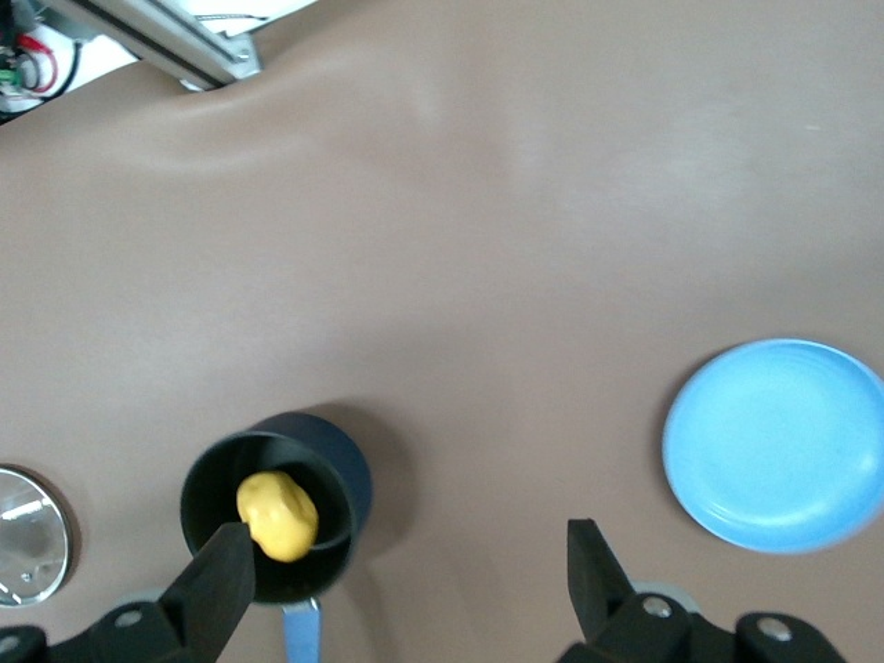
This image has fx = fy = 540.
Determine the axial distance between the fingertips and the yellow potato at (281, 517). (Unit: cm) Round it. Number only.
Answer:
33
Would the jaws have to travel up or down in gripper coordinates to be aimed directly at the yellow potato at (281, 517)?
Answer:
down
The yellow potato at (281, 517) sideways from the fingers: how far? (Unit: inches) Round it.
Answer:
left by 6
